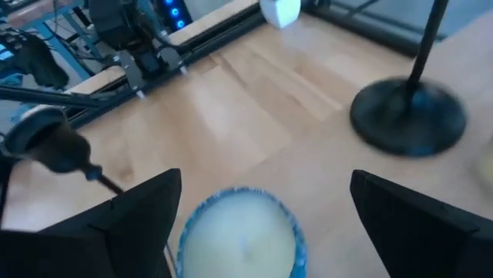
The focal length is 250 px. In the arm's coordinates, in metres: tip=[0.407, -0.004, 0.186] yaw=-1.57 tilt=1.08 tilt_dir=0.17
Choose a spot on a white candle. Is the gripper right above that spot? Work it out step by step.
White candle: at (240, 235)
Going straight down, the gripper lands at: (278, 201)
Error right in the image ≈ -0.020 m
Error up in the image ≈ -0.015 m
Image right, in the arm's axes = (cos(yaw), sin(yaw)) = (cos(-1.57), sin(-1.57)) = (0.001, -1.000)
Image up, in the arm's axes = (-sin(yaw), cos(yaw)) = (1.000, 0.001)
Move = error right * image right + error up * image up = -0.020 * (0.001, -1.000) + (-0.015) * (1.000, 0.001) = (-0.015, 0.020) m
New position = tip + move = (0.407, -0.004) + (-0.015, 0.020) = (0.392, 0.016) m
Length of the move = sqrt((-0.015)^2 + 0.020^2) = 0.025 m
Lined up (within 0.02 m)? 0.025 >= 0.02, so no
